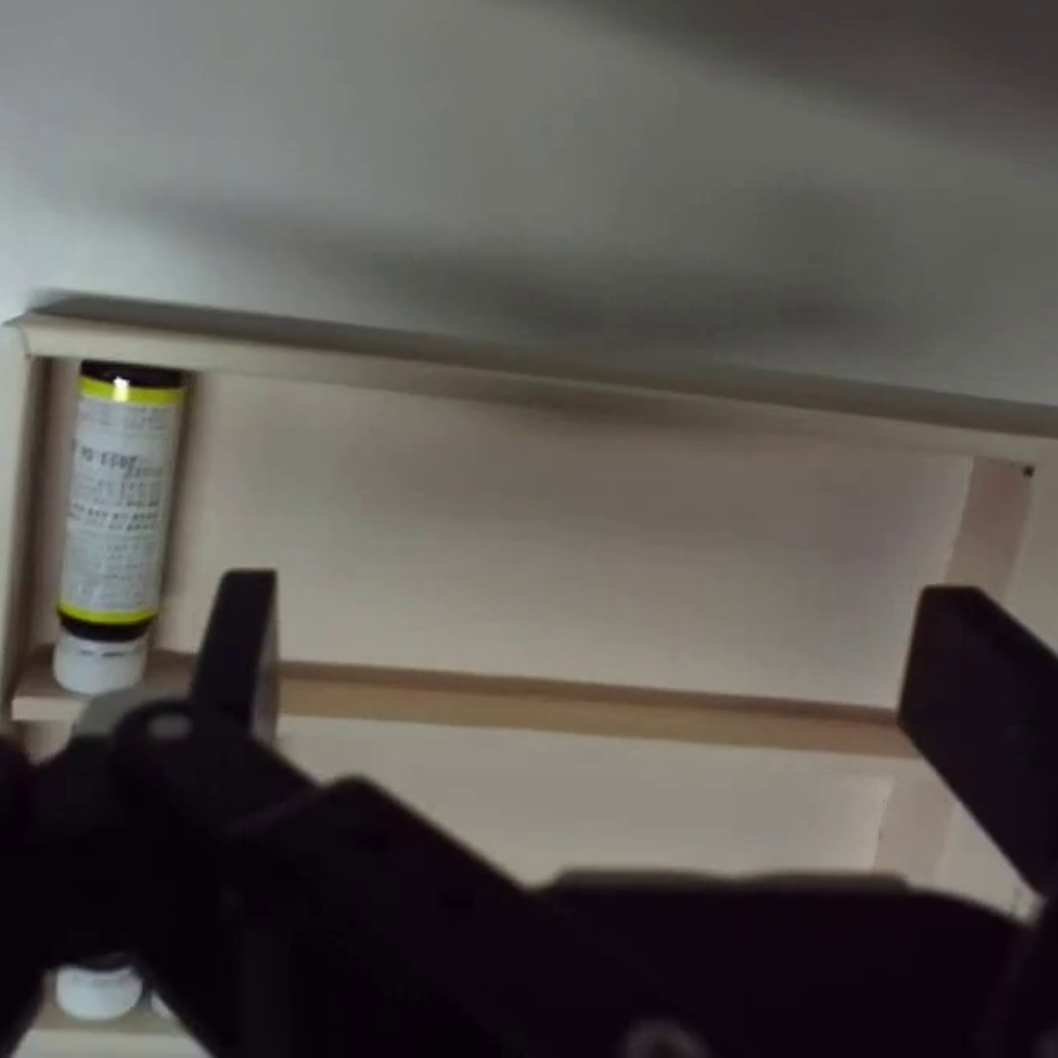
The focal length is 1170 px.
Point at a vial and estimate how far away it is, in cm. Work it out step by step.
Pixel: (127, 399)
Opposite edges: (65, 525), (167, 534)
Span in pixels = √((167 - 65)² + (534 - 525)²) = 102 px
Physical span ≈ 2.4 cm
Distance from the camera = focal length · physical span / span in pixels = 1170 · 2.4 / 102 = 27.5 cm
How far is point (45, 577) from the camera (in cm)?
29.0
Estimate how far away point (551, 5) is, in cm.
27.7
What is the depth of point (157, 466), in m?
0.273
